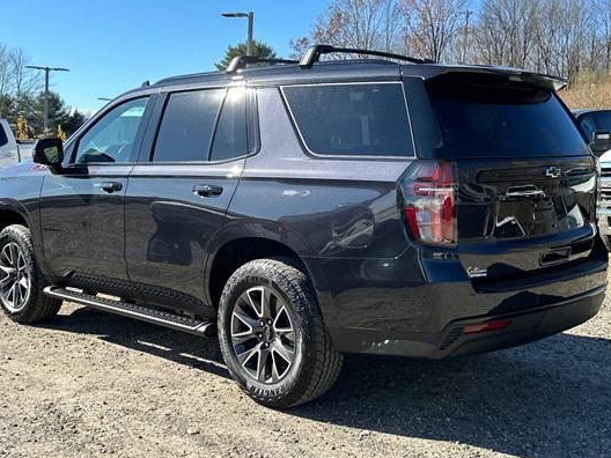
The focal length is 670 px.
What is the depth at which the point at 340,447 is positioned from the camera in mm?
3403

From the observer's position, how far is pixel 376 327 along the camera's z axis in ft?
11.2

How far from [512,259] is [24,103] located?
200ft

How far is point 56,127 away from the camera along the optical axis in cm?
5862

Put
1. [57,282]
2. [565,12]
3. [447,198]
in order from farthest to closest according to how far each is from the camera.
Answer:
[565,12], [57,282], [447,198]

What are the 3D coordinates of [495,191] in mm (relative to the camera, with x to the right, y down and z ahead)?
(962, -190, 3373)

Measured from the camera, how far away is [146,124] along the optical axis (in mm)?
4782

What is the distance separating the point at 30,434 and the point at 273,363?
1329 mm

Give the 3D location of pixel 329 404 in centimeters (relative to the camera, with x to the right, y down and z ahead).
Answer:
(14, 103, 395)

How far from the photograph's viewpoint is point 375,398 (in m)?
4.04

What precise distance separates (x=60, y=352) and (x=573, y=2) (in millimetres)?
46073

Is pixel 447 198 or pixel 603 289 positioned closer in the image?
pixel 447 198

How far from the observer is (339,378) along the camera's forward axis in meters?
4.37

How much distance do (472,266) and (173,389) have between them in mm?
2054

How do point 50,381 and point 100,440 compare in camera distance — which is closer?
point 100,440

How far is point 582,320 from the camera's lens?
3.87 meters

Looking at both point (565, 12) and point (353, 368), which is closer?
point (353, 368)

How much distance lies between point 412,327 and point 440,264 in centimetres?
35

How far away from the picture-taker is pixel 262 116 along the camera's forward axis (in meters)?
4.07

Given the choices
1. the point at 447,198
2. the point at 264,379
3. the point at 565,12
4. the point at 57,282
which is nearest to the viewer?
the point at 447,198

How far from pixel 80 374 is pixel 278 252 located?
165cm

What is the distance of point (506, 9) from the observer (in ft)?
140

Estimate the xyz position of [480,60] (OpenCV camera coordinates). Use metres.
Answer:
(10.71, -10.28, 40.58)
